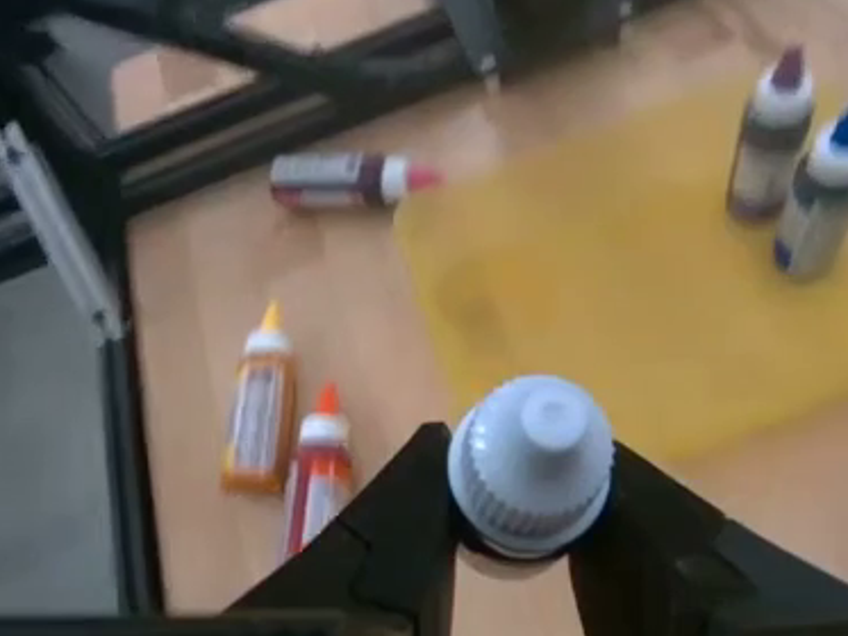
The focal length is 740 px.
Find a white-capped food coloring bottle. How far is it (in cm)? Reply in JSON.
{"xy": [530, 469], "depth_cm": 7.3}
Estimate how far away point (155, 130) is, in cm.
58.3
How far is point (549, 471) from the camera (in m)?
0.073
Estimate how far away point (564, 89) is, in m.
0.539
